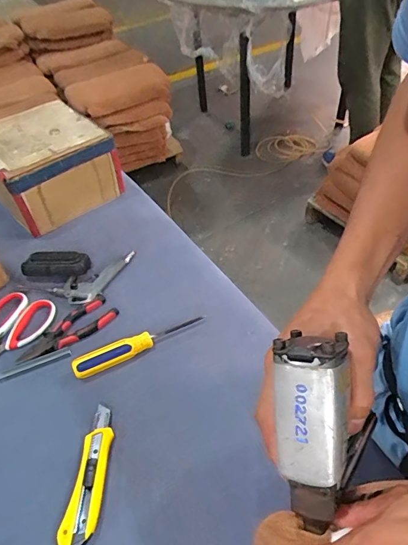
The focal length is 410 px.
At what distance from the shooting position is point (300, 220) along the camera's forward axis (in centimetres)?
193.5

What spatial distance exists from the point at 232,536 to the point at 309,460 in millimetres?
242

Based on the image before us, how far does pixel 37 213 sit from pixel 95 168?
0.137 m

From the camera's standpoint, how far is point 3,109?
6.406ft

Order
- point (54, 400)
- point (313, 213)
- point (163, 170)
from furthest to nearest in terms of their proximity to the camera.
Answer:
point (163, 170) → point (313, 213) → point (54, 400)

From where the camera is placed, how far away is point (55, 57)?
2.277 meters

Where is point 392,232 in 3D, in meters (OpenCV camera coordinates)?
(0.151, -0.031, 0.328)

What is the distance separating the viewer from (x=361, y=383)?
271 mm

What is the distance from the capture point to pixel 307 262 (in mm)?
1746

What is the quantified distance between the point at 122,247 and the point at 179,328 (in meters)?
0.212

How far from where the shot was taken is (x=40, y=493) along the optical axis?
1.555 feet

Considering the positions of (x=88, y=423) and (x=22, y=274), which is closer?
(x=88, y=423)

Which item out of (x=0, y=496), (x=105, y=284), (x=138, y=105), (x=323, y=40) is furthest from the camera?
(x=323, y=40)

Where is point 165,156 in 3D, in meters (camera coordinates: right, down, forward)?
(-0.204, -0.607, 2.245)

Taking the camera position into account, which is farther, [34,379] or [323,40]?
[323,40]

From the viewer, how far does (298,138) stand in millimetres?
2373

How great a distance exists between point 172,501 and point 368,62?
1823 millimetres

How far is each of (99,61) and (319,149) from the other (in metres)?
1.228

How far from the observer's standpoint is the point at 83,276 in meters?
0.701

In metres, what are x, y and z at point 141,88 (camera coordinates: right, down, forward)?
(-0.306, -0.906, 2.131)

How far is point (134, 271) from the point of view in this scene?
2.335 ft

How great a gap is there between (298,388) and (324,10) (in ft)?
8.183

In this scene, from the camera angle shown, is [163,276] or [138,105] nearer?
[163,276]
